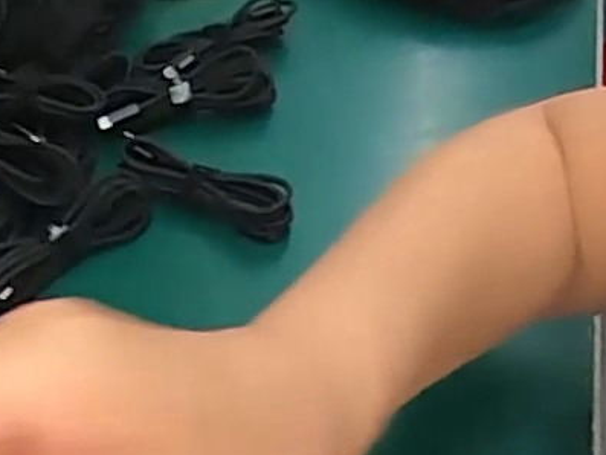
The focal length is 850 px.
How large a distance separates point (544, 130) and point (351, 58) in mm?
274

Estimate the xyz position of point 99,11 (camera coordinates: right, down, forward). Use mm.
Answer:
(-132, -138, 545)

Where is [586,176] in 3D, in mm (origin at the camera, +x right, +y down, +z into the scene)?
(95, -17, 302)

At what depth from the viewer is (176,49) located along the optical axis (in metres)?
0.560

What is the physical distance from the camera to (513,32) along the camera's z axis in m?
0.602

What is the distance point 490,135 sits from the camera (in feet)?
1.104

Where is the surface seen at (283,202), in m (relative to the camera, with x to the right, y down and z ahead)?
(-0.013, -0.013, 0.468)

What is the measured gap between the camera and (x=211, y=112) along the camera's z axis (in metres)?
0.536

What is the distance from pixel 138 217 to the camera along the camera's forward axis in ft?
1.579

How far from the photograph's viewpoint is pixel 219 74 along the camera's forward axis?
532 mm

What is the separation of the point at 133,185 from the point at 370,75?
0.200 meters

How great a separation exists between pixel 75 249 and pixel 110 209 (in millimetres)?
30

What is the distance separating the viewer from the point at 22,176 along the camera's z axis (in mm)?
461

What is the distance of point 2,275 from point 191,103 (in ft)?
0.536

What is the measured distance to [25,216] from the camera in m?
0.457

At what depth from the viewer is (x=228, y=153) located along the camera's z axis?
0.560 meters
